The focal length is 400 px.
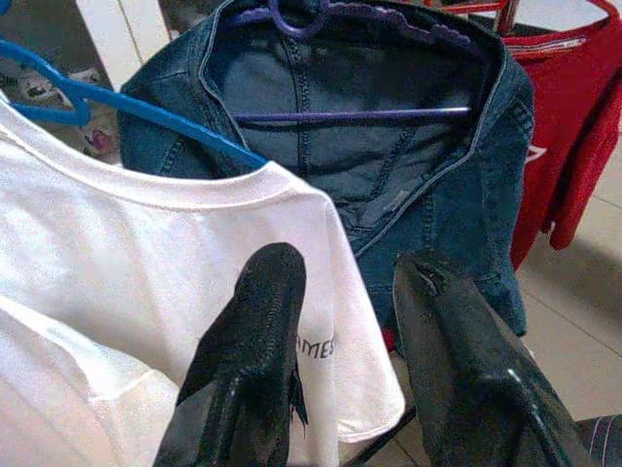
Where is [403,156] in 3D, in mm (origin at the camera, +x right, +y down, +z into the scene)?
(79, -71, 352)

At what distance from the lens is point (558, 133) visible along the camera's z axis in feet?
1.555

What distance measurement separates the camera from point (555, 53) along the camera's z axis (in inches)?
16.83

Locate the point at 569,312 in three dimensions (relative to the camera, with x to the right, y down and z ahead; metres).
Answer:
(0.684, 0.207, 1.059)

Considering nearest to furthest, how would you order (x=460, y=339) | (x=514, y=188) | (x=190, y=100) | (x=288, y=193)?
1. (x=460, y=339)
2. (x=288, y=193)
3. (x=190, y=100)
4. (x=514, y=188)

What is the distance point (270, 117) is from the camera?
32.9 centimetres

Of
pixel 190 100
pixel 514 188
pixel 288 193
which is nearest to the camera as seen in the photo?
pixel 288 193

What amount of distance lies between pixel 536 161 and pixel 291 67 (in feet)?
1.192

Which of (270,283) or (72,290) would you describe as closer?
(270,283)

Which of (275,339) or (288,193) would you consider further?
(288,193)

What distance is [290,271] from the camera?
8.4 cm

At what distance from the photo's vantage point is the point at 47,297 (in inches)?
12.00

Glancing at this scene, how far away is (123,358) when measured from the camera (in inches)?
7.86

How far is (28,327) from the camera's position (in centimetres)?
18.0

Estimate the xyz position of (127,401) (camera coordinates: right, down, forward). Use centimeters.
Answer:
(-9.4, 8.3, 19.6)

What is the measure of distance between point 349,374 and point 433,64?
0.847ft

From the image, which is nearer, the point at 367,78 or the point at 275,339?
the point at 275,339

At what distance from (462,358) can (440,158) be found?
307 millimetres

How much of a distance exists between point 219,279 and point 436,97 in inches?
8.78

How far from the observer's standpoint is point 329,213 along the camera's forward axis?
22.9cm

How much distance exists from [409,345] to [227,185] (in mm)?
159

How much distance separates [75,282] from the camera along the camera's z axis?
0.294 meters

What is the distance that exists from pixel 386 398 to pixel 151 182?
26.6cm
